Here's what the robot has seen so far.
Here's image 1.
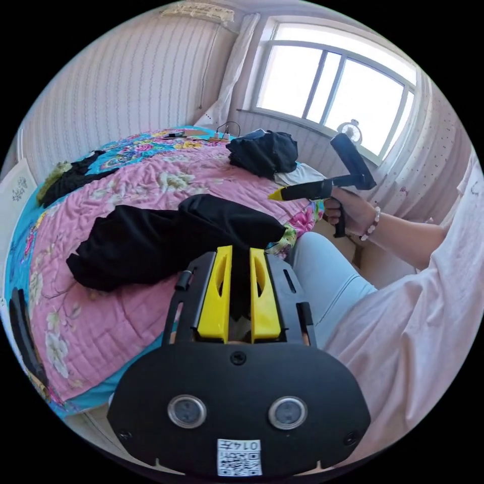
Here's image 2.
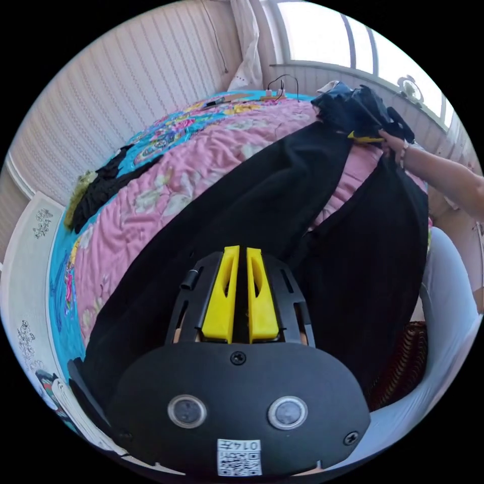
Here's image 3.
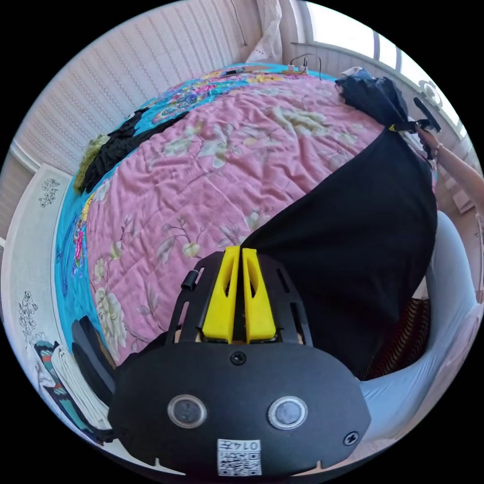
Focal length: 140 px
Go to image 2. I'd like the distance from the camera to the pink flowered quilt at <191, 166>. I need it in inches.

15.5in.

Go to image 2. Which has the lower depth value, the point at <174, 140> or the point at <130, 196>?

The point at <130, 196>.

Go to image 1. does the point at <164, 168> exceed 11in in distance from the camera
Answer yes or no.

Yes.

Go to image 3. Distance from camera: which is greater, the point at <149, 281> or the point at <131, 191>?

The point at <131, 191>.

